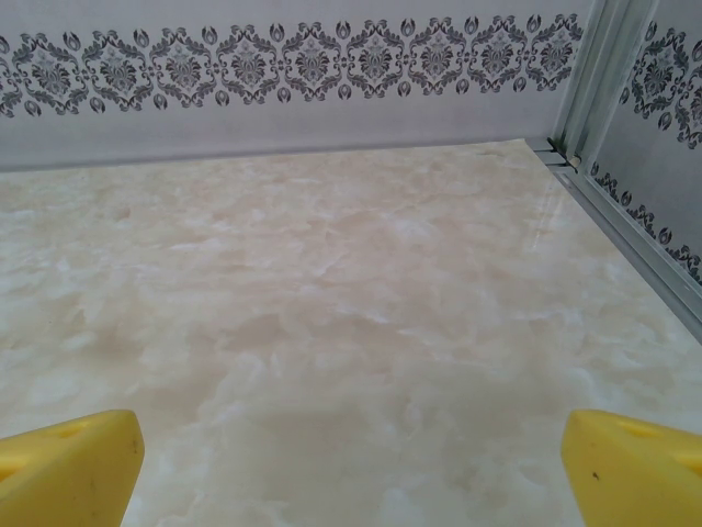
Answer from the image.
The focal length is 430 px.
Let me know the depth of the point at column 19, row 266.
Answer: around 0.344 m
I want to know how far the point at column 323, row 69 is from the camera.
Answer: around 0.467 m
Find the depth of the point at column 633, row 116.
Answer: around 0.436 m
